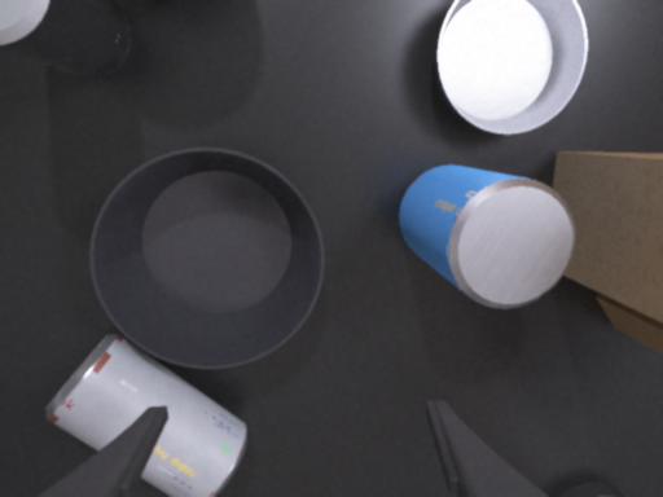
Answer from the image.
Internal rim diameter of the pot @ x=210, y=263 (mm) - 136 millimetres
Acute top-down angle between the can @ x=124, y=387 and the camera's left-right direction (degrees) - 42°
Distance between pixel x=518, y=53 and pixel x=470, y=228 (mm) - 164 millimetres
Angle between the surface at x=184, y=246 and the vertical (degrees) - 90°
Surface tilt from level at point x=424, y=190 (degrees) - 90°
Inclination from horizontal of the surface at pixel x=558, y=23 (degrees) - 63°
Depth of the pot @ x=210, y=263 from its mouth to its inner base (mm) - 54 millimetres
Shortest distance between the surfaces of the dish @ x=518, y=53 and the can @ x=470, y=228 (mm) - 26 millimetres
